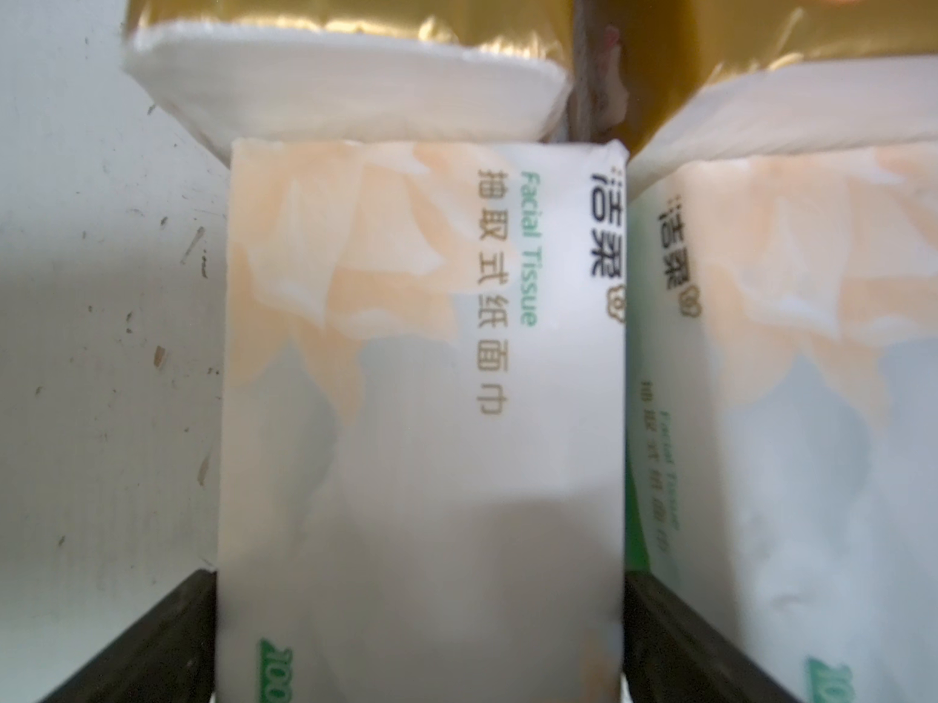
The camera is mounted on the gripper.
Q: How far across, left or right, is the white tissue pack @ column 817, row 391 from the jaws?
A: Right by 8.1 centimetres
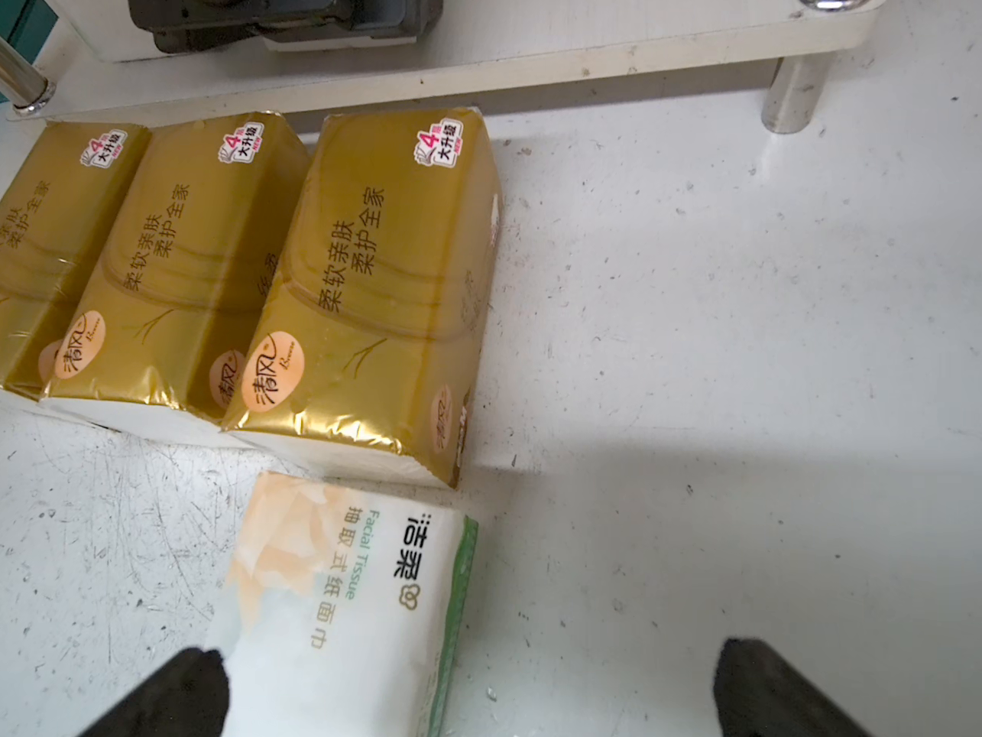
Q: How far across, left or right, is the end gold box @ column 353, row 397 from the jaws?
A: Left by 4.2 centimetres
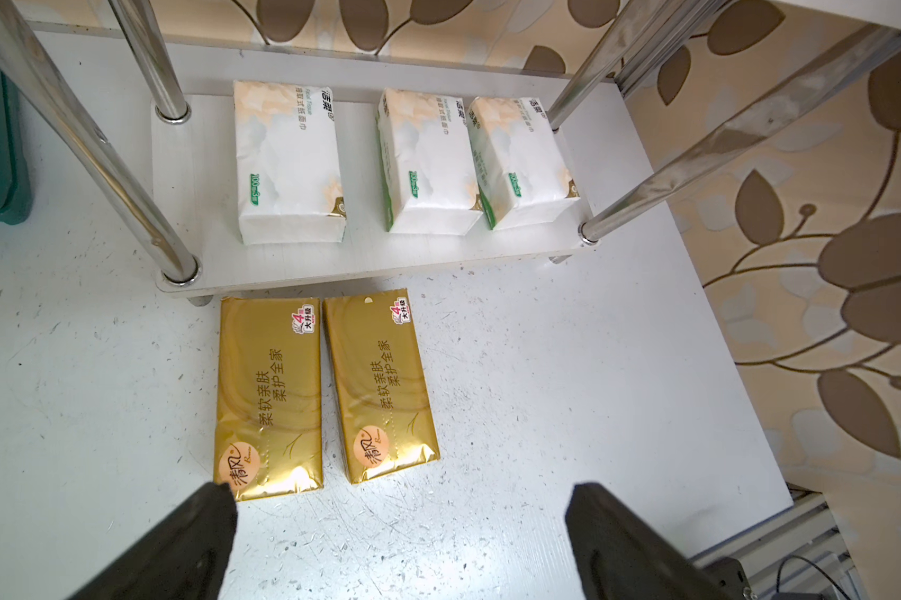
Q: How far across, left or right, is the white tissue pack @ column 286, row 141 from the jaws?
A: Left by 10.1 centimetres
